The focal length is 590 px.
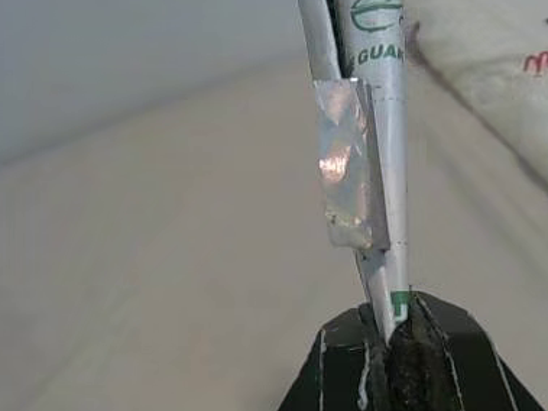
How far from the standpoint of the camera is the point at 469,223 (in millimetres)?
507

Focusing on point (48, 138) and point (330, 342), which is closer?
point (330, 342)

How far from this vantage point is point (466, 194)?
533 millimetres

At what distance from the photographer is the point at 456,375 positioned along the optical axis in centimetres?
6.9

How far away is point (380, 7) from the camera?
0.363ft

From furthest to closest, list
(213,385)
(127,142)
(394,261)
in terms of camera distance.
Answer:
(127,142), (213,385), (394,261)

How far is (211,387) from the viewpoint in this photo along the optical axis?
45.8 centimetres

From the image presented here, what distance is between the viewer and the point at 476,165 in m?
0.557

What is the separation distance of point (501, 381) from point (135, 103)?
824 mm

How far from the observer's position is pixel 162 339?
506mm

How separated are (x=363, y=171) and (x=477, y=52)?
576 mm

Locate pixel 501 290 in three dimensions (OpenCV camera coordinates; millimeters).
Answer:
(180, 67, 447)

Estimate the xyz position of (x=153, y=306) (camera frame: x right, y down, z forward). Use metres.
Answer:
(-0.108, 0.092, 0.538)

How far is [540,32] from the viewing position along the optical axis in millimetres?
606

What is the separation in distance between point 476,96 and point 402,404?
0.583 meters

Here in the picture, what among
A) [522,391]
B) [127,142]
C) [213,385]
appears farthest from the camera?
[127,142]

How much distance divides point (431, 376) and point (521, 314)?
0.398 meters

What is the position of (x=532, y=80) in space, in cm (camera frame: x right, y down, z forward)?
(24.9, -12.0, 55.5)

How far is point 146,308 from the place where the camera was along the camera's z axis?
53.8cm

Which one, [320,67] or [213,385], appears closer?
[320,67]

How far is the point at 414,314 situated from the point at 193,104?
768mm

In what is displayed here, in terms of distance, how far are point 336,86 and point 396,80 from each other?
12 mm

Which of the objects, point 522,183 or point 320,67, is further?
point 522,183
